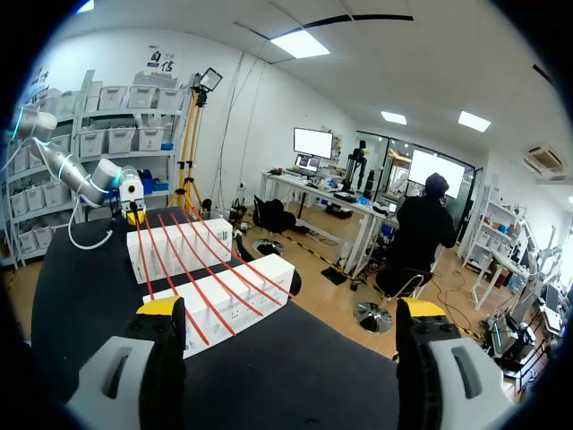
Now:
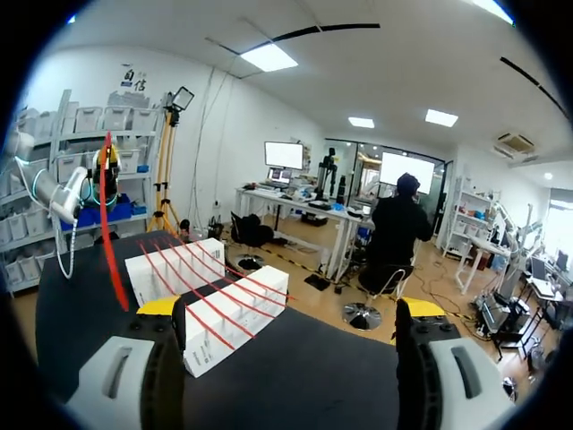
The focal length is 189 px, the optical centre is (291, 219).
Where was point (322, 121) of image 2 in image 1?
[355, 112]
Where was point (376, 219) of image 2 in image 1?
[401, 217]
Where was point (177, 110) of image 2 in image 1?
[205, 91]
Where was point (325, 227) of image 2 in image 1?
[349, 221]
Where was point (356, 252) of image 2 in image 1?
[377, 249]
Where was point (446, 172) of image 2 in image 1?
[475, 179]
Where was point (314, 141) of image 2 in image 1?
[345, 132]
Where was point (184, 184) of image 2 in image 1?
[210, 164]
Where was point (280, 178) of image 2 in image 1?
[308, 166]
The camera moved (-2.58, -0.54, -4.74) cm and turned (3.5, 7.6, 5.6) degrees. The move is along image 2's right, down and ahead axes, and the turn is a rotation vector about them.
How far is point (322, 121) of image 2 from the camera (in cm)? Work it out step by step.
Match in image 1: (355, 112)
Lens distortion: too large to triangulate
Depth by eye: about 483.5 cm
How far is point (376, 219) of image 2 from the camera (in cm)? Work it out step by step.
Match in image 1: (401, 217)
Lens distortion: too large to triangulate
Depth by eye: about 140.5 cm
